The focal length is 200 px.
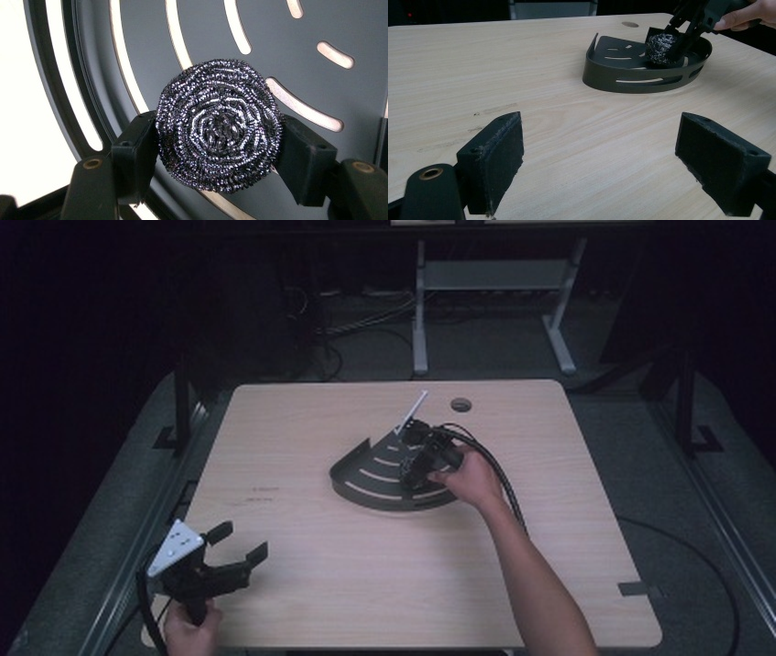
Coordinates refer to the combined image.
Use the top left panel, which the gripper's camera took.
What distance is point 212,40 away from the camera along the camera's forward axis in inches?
5.23

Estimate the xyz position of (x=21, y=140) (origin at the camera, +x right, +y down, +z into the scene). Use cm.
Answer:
(-12.7, 2.2, 14.6)

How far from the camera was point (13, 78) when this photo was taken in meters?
0.148

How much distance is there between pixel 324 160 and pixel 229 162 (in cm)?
3.0

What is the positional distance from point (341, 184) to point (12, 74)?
0.207 metres

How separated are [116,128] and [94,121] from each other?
0.018 m

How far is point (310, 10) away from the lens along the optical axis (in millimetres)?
127

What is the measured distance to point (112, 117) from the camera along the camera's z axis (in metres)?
0.136

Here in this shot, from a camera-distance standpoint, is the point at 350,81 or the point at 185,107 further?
the point at 350,81

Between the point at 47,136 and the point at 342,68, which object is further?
the point at 47,136

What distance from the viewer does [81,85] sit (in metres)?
0.140

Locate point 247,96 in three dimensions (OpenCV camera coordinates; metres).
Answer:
(0.019, -0.005, 0.069)

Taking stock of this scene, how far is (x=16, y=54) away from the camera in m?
0.148

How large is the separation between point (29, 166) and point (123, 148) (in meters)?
0.133

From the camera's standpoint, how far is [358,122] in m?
0.123

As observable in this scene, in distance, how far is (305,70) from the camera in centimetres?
12.7

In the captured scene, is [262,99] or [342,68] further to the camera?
[342,68]
